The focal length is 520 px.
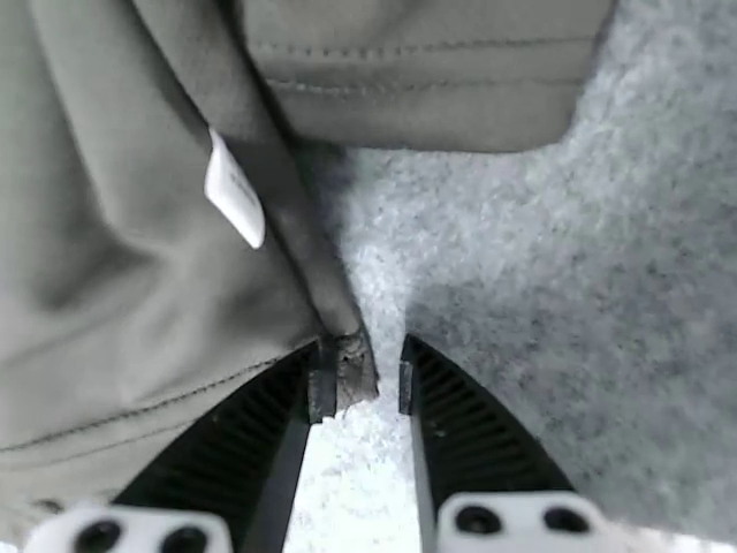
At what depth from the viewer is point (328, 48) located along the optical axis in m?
0.11

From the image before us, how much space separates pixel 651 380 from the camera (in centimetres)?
13.3

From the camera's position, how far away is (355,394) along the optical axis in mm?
139

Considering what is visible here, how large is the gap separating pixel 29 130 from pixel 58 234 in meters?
0.02

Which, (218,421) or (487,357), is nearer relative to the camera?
(218,421)

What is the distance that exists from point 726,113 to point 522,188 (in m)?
0.04

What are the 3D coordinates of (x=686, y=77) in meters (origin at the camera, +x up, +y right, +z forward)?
(0.038, 0.066, 0.105)

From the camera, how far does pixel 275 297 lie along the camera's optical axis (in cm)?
12.8

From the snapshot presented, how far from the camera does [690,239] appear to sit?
0.390ft

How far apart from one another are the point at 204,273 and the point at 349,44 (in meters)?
0.06

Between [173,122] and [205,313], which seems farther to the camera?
[205,313]

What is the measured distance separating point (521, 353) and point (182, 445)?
0.272 ft

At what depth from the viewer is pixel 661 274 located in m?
0.12

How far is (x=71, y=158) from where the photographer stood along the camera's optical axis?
121 mm

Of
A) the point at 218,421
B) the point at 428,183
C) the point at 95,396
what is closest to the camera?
the point at 218,421

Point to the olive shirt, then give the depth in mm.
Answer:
(346,366), 135 mm

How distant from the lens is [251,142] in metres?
0.11

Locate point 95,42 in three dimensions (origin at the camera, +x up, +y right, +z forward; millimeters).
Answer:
(43, -49, 100)
